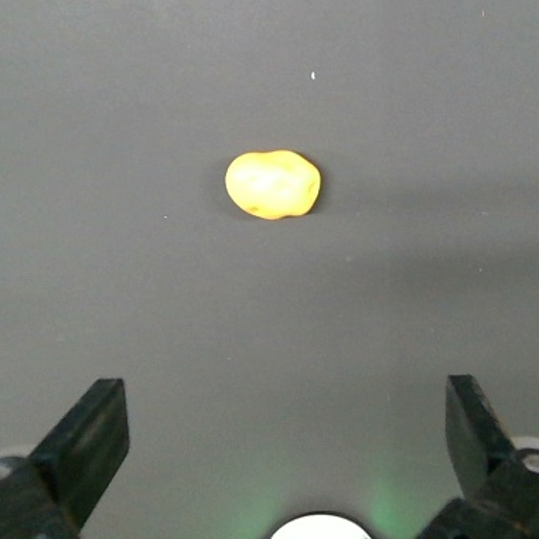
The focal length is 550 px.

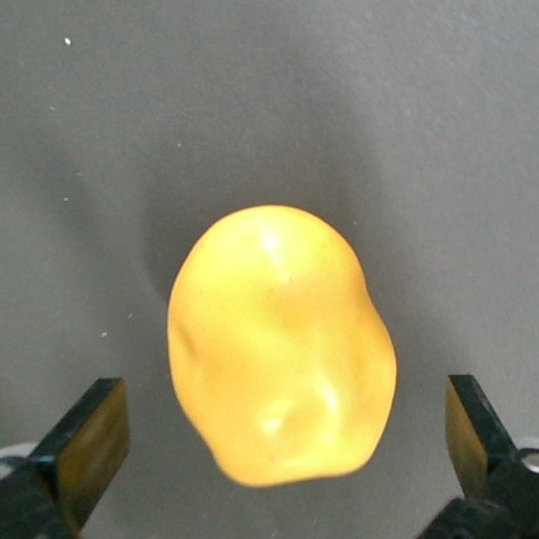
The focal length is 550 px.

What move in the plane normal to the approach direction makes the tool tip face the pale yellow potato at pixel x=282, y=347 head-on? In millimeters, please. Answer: left 1, then up 24
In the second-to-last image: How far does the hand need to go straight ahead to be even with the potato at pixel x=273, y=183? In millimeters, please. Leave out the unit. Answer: 369
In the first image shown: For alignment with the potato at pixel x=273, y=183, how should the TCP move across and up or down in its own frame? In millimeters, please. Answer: left 37, then up 52
